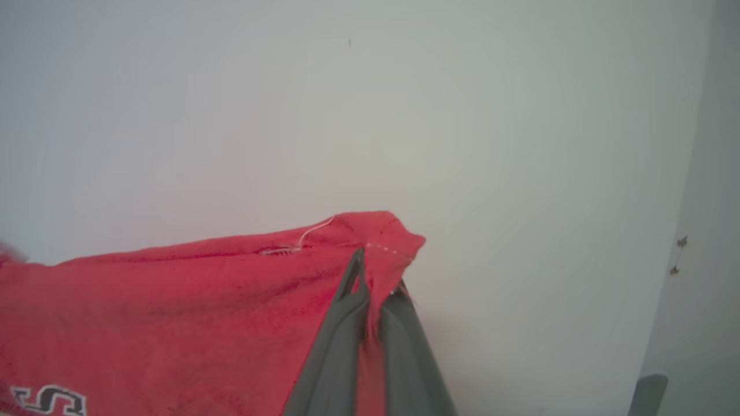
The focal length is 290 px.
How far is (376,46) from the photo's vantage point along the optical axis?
0.948 ft

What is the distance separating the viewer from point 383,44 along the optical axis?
288mm
